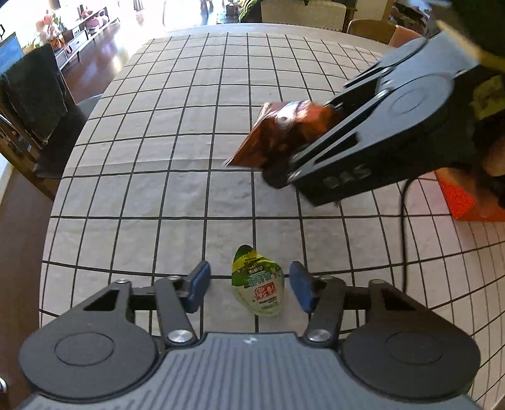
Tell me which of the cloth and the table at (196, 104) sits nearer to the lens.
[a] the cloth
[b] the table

[a]

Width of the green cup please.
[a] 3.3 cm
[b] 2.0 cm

[a]

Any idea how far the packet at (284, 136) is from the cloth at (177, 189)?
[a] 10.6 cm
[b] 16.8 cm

[a]

